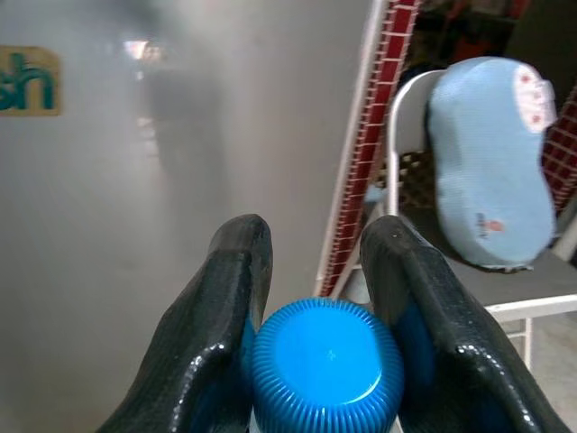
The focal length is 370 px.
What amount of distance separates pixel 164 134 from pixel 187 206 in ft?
0.244

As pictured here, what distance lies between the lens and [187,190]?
0.334m

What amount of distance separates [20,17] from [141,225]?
17.6 centimetres

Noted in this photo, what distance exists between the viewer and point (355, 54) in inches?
12.49

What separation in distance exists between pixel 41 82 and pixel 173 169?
10.9 centimetres

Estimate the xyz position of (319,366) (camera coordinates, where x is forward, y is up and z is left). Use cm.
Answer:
(6.4, -2.7, -0.5)

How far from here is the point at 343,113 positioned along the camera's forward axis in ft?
1.142

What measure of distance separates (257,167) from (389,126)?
558mm

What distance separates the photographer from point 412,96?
81.6 centimetres

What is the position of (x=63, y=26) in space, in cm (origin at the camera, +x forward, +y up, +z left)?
(23.0, 11.6, 14.1)

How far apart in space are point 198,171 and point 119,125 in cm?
7.5

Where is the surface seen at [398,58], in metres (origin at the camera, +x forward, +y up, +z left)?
(0.809, 0.339, -0.245)

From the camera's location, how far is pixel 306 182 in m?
0.381

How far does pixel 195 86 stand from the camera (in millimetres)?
282

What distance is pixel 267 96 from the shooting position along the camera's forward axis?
30.8 cm

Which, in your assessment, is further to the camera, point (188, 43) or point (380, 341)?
point (188, 43)

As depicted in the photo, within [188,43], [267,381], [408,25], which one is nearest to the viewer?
[267,381]

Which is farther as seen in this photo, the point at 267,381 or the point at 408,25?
the point at 408,25

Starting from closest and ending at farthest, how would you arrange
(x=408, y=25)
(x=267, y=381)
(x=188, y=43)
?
(x=267, y=381) < (x=188, y=43) < (x=408, y=25)

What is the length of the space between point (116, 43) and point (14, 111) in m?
0.083

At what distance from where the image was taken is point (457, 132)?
30.54 inches

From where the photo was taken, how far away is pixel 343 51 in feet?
1.019
